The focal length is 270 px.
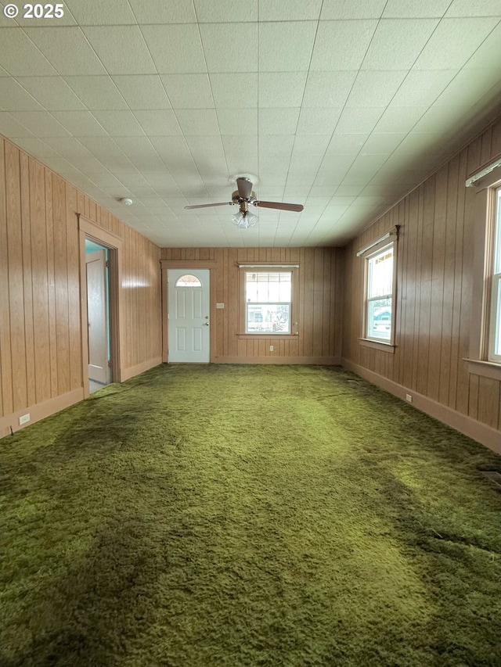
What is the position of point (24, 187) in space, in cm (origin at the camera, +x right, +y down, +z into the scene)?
(-209, -135, 251)

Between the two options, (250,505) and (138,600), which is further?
(250,505)

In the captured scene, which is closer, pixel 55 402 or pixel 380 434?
pixel 380 434

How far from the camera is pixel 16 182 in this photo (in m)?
2.42

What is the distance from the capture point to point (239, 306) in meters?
6.02

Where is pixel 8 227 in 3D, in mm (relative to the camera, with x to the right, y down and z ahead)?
(-2076, -906, 2330)

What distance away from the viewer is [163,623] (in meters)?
0.88

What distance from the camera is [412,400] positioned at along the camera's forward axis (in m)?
3.14

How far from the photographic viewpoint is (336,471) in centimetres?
178

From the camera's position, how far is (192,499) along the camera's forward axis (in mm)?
1500

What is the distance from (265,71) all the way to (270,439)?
8.39 feet

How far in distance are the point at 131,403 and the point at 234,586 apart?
8.62 ft

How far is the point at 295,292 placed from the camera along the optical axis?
598cm

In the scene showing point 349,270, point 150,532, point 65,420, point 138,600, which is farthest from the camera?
point 349,270

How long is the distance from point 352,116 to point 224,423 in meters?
2.76

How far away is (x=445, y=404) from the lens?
2.63m

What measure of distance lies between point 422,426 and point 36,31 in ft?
12.7

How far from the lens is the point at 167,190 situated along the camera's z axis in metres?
3.27

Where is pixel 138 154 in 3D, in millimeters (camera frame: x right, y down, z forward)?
(-1047, -1683, 2553)

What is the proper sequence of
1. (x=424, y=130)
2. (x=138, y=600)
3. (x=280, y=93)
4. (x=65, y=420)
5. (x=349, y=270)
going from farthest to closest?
(x=349, y=270)
(x=65, y=420)
(x=424, y=130)
(x=280, y=93)
(x=138, y=600)

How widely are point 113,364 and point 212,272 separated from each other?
2.80m

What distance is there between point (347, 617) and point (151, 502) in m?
1.03

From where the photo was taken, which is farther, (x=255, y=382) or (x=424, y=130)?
(x=255, y=382)
